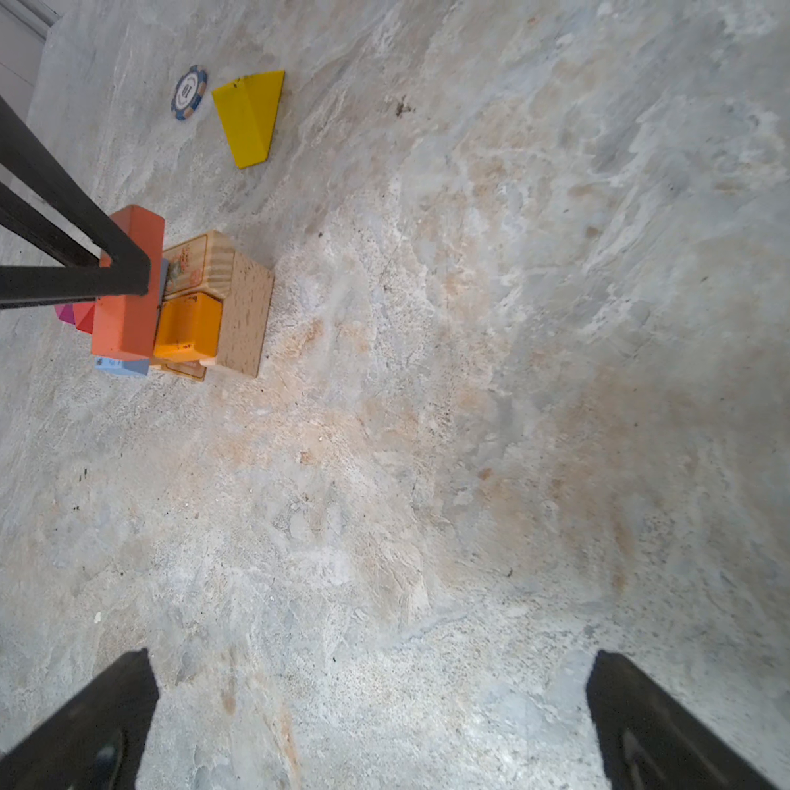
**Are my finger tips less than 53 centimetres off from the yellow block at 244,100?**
yes

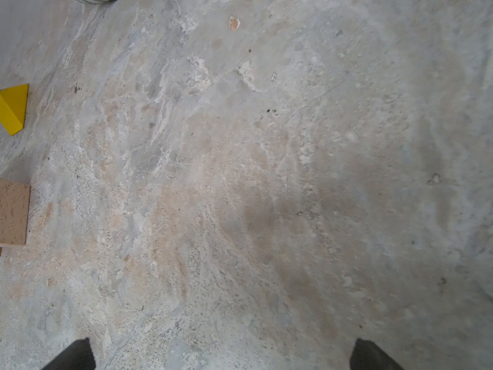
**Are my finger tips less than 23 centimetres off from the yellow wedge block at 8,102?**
no

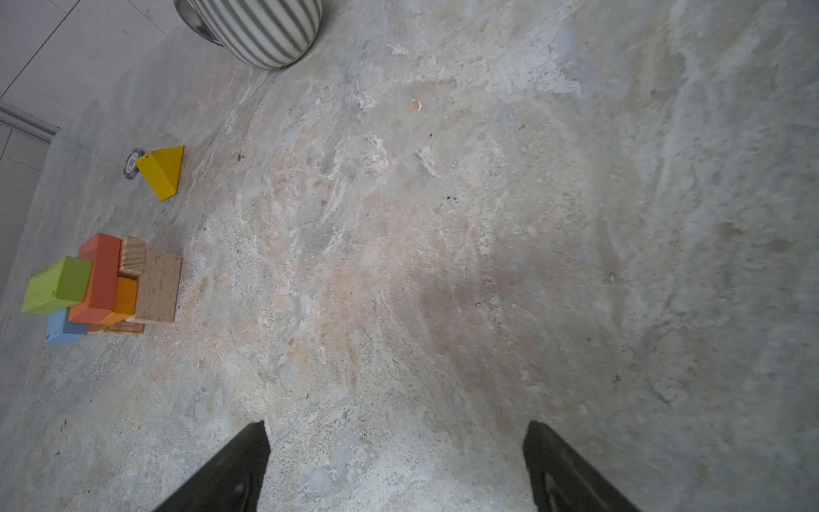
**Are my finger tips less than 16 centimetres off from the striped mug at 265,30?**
no

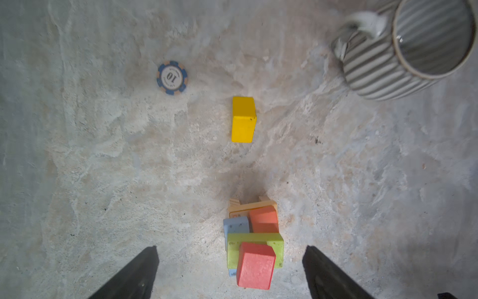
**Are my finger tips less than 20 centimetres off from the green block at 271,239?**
yes

